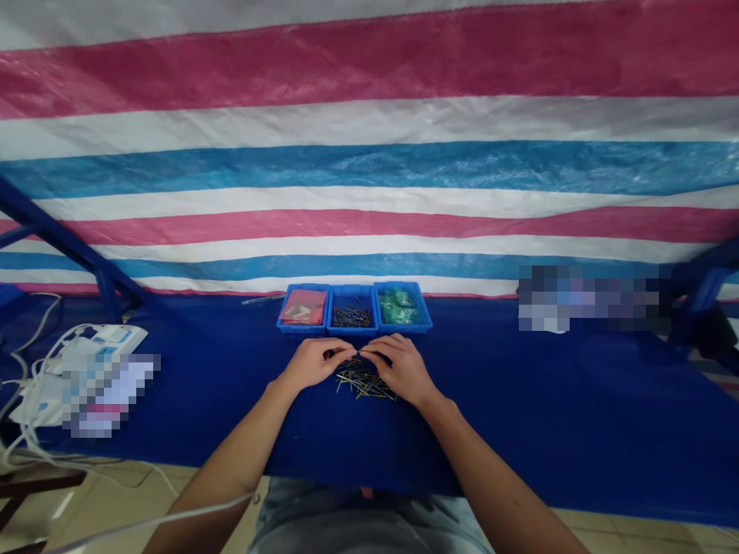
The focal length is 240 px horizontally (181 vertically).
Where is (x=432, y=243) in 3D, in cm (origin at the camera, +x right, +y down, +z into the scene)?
(11.9, -9.0, 51.5)

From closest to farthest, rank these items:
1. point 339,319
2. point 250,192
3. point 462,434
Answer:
point 462,434
point 250,192
point 339,319

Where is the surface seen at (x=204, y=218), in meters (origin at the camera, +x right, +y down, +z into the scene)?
(-0.308, -0.146, 0.398)

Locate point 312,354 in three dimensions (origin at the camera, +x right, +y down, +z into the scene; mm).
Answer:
(-94, 165, 378)

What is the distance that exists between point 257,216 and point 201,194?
0.342 feet

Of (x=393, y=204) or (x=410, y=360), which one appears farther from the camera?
(x=393, y=204)

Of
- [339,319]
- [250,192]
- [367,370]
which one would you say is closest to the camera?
[250,192]

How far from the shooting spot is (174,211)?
376mm

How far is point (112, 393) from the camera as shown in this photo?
334 millimetres

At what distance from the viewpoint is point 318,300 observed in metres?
0.487

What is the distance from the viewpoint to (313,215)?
1.442ft

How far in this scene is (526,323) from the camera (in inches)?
19.31

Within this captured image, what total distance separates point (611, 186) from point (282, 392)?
0.598 metres

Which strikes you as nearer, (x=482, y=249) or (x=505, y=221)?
(x=505, y=221)

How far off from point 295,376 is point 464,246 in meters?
0.446

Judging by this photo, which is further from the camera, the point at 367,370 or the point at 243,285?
the point at 243,285

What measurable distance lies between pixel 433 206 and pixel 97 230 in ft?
2.001

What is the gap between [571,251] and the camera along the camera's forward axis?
53.5 cm

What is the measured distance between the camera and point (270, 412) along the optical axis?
33.3 cm

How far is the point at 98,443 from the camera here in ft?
1.049

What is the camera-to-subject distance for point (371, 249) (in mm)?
518

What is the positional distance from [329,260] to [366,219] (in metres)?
0.145

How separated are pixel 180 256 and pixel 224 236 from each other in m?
0.112
